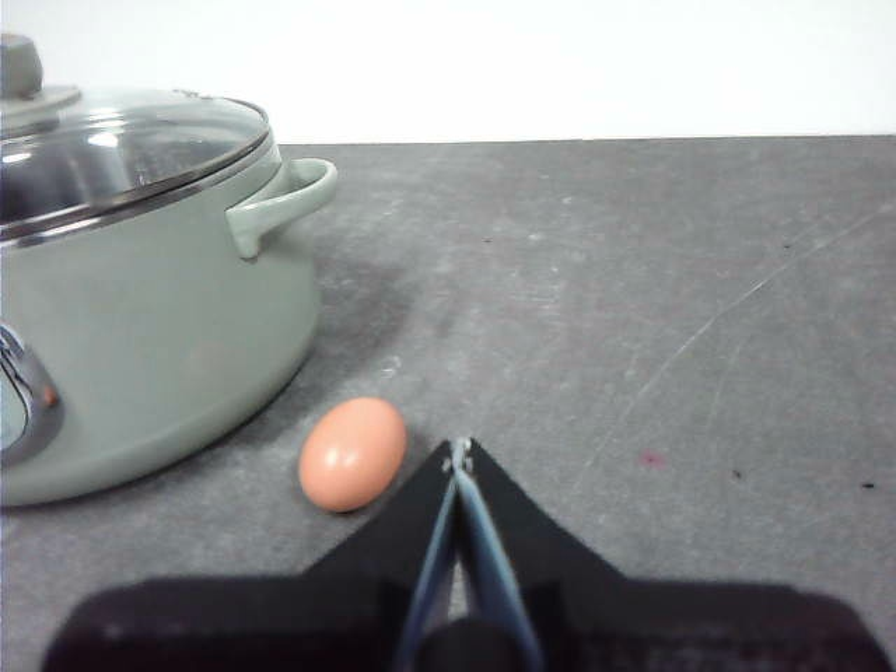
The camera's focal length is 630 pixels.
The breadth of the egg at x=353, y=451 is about 5.7 centimeters.
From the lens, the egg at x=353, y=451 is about 27.6 centimeters away.
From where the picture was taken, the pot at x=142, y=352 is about 26.7 centimeters away.
